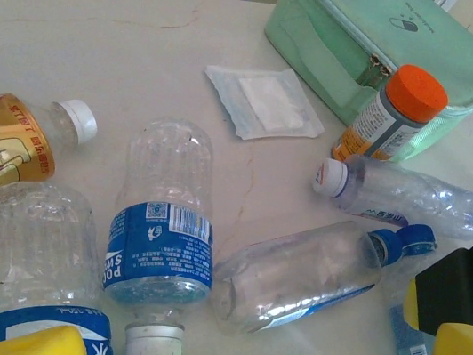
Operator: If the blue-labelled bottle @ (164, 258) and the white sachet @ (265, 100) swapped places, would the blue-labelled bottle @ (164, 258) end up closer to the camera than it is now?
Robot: no
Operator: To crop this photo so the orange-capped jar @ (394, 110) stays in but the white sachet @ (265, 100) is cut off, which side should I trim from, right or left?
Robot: left
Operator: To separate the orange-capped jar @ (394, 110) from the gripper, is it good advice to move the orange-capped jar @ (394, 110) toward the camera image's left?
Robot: no
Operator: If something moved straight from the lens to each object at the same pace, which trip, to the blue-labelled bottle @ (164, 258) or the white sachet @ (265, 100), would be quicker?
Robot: the blue-labelled bottle
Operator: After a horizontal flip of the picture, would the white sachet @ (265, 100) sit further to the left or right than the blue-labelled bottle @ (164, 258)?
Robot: left
